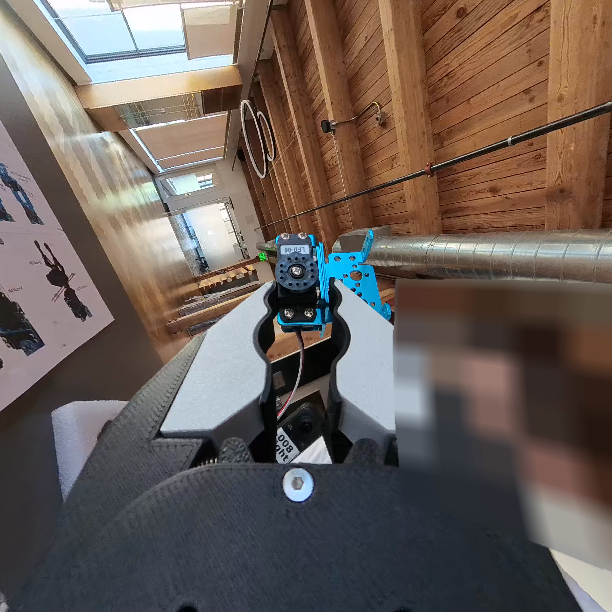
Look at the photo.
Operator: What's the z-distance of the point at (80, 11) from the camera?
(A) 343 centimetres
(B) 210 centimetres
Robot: (A) 343 centimetres
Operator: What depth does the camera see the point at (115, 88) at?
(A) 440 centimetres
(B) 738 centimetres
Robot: (A) 440 centimetres
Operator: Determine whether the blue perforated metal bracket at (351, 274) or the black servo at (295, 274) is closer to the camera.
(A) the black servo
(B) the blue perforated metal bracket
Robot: (A) the black servo
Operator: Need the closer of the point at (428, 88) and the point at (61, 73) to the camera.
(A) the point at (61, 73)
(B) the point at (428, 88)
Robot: (B) the point at (428, 88)
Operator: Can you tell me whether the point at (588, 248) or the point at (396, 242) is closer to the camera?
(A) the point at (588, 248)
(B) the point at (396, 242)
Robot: (A) the point at (588, 248)
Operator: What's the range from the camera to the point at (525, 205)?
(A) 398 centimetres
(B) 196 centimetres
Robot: (B) 196 centimetres
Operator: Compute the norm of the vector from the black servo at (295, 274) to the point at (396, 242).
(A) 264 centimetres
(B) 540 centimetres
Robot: (A) 264 centimetres
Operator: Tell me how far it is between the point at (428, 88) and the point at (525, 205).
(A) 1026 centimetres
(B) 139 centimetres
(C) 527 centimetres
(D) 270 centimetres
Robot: (B) 139 centimetres
